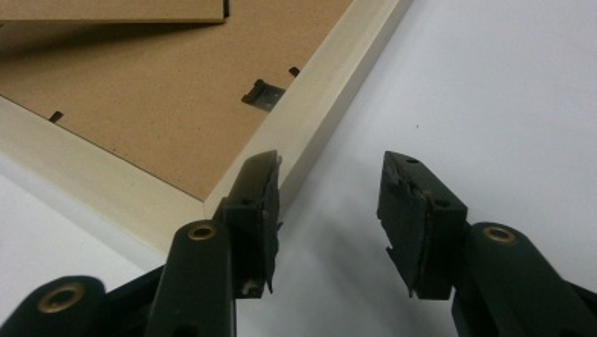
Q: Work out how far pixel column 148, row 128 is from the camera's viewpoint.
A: 0.145 m
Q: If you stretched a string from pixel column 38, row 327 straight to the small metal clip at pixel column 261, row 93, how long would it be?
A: 0.118 m
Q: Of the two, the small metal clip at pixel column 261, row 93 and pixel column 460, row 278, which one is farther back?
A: the small metal clip at pixel column 261, row 93
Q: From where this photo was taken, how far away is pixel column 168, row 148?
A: 0.135 m
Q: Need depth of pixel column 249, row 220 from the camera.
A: 0.071 m
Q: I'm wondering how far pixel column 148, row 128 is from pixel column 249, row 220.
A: 0.097 m
